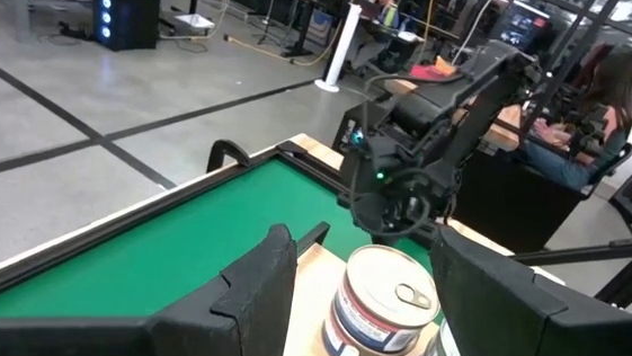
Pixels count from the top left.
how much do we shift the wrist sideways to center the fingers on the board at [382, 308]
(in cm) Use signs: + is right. 3.2
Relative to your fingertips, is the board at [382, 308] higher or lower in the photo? lower
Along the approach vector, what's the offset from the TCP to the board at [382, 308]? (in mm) 144
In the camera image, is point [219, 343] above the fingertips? no
